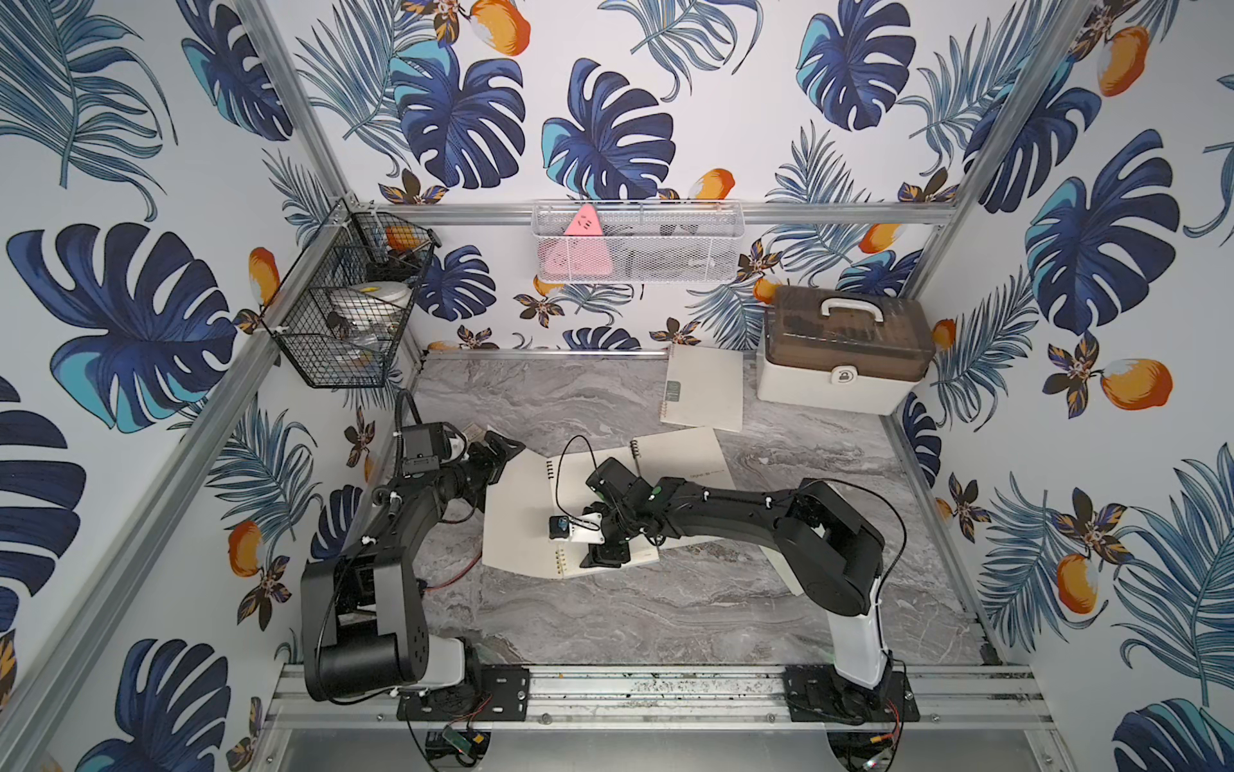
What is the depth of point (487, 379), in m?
1.188
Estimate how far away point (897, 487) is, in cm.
100.0
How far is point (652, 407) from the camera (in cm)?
113.0
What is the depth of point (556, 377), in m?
1.190
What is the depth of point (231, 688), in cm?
67.2
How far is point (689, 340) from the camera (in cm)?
125.9
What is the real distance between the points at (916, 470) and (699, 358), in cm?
55.8
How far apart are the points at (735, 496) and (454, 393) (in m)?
0.799
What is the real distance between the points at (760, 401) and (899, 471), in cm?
32.4
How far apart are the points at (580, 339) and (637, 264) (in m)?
0.329
